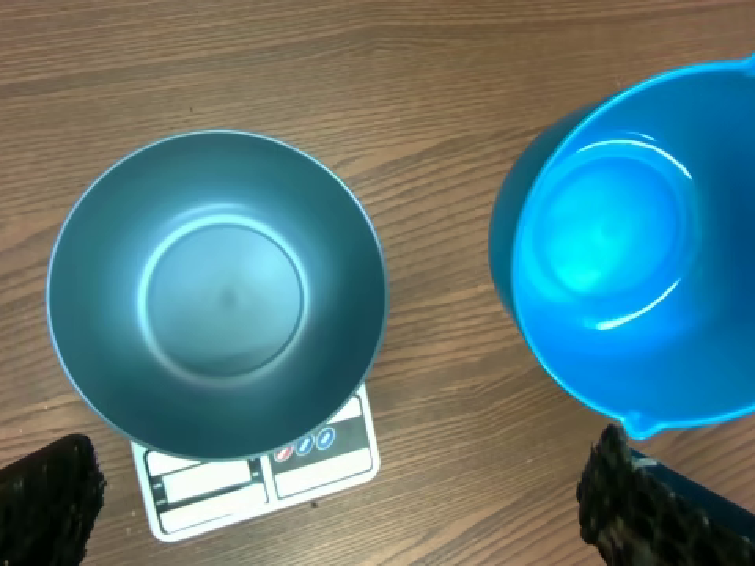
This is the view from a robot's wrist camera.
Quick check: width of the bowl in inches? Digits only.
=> 6.6
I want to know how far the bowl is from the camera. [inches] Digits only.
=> 12.5
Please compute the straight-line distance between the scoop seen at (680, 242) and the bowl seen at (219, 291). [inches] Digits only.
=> 9.6
